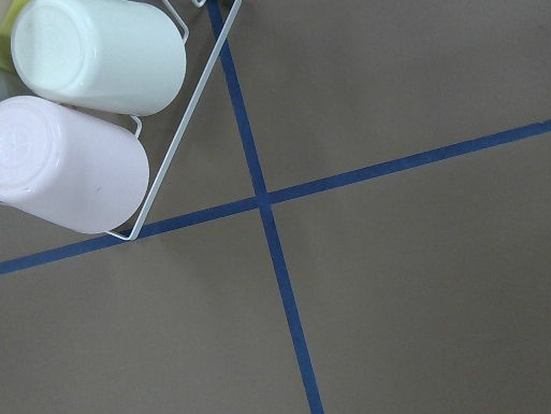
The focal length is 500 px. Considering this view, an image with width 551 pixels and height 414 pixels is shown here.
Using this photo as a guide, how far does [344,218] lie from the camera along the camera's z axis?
1.320 feet

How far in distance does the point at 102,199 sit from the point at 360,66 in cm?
23.7

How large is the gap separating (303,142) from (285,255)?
93 millimetres

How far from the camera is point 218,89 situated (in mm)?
415

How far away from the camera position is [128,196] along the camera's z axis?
1.011 ft

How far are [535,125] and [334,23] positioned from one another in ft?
0.60

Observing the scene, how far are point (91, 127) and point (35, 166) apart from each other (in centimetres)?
4.2

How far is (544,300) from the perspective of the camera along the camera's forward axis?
38.9 centimetres

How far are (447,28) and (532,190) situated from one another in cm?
14.9

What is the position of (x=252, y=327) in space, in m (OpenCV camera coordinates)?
(-0.018, 0.096, 0.399)

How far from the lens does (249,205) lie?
40.7cm

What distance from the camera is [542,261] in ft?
1.28

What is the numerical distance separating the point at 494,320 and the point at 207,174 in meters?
0.25

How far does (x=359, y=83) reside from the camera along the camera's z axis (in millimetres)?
410

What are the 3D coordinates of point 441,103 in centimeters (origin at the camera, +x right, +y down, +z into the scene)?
(13.5, -8.4, 40.5)

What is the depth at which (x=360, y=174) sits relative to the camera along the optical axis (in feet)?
1.33

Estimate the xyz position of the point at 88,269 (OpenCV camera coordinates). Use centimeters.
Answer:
(-15.3, 5.1, 40.9)

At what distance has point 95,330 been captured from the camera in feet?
1.33
